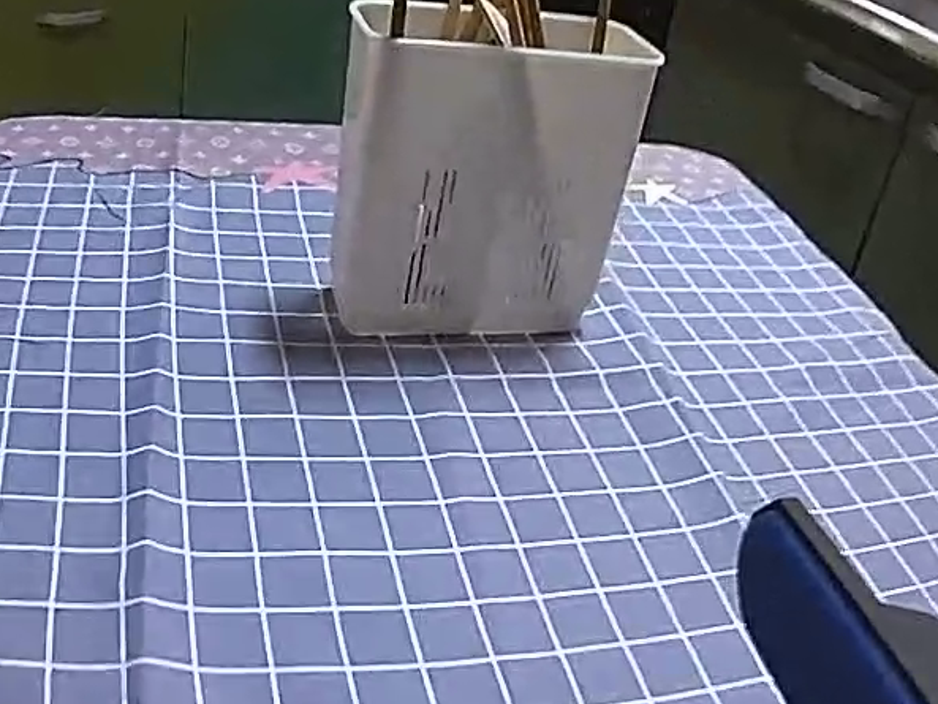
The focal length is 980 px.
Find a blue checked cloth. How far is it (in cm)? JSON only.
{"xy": [396, 567], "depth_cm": 36.2}
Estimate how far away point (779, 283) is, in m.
0.591
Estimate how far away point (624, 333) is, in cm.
51.9
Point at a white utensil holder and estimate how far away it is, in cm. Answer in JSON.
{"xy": [494, 176], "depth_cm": 45.3}
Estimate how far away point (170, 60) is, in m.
1.969
